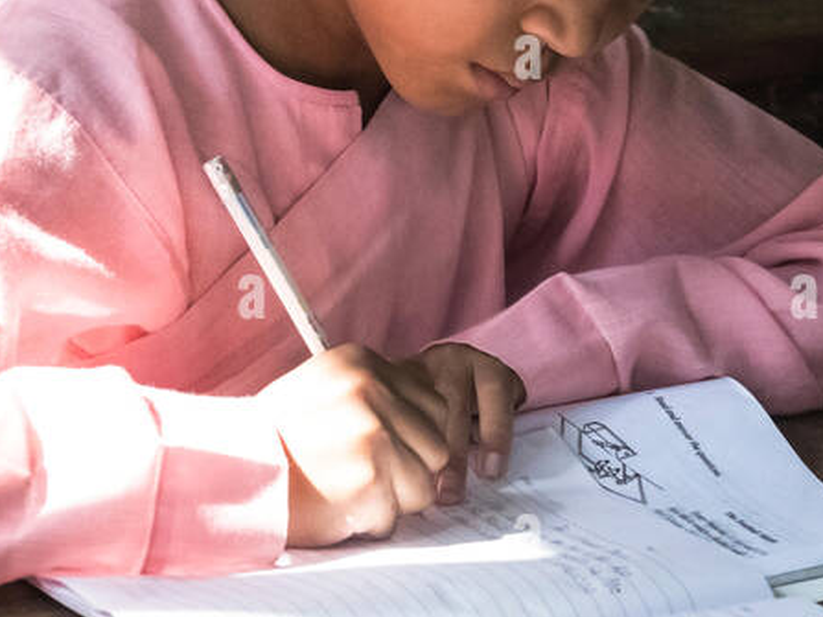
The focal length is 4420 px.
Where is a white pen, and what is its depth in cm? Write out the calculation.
Location: (264, 253)
Edge pixels: (210, 157), (321, 350)
Size in the image = sqrt((321 - 210)^2 + (350 - 157)^2) = 223 px
Real size ≈ 7.0 cm
Depth = focal length * real size / size in the image = 4420 * 7.0 / 223 = 138.7 cm
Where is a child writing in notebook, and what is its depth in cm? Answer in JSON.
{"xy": [345, 133], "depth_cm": 147.7}
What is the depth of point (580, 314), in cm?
145.9
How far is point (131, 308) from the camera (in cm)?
140.4
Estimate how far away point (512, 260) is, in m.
1.583
